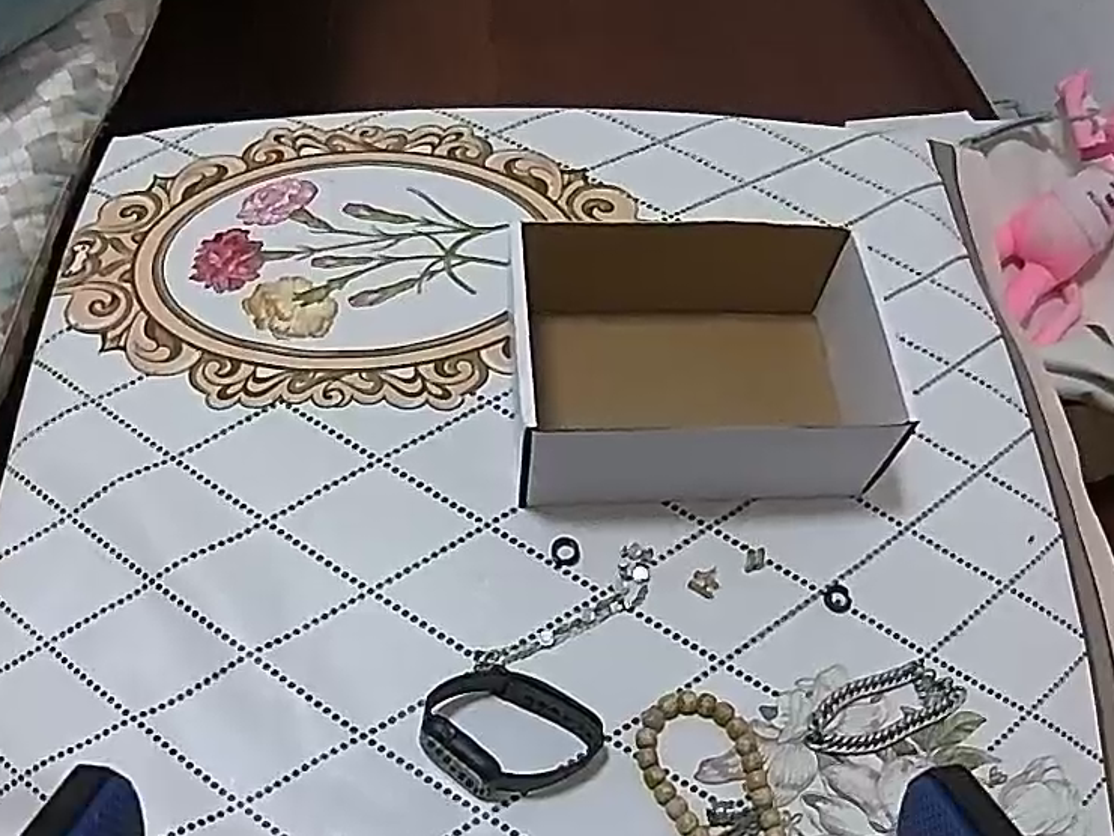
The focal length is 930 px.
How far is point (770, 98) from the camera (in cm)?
125.5
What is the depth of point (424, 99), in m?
1.217
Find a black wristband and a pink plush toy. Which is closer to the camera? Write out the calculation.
Black wristband: at (451, 746), depth ≈ 37.9 cm
Pink plush toy: at (1062, 230), depth ≈ 83.4 cm
Compare the depths: 37.9 < 83.4
Answer: black wristband
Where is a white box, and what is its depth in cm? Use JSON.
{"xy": [686, 360], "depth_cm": 48.3}
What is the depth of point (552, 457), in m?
0.410
